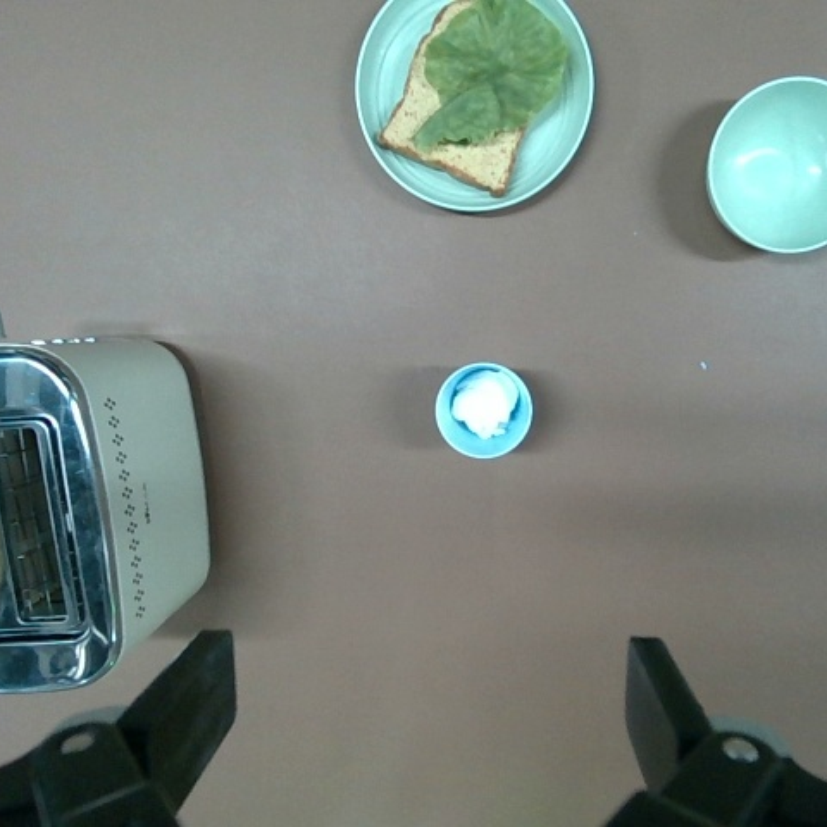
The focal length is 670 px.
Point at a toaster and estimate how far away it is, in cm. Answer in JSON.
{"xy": [73, 431], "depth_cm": 45.1}
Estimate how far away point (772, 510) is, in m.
0.621
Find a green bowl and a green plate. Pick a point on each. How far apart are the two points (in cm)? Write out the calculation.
Green bowl: pixel (796, 155), depth ~ 56.4 cm
Green plate: pixel (374, 61), depth ~ 56.4 cm
Offset in the image plane ~ 36.8 cm
Depth offset = 56.4 - 56.4 = 0.0 cm
Straight-line distance = sqrt(offset in the image plane**2 + depth offset**2) = sqrt(36.8**2 + 0.0**2) = 36.8 cm
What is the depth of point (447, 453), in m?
0.625
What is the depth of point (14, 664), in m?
0.479
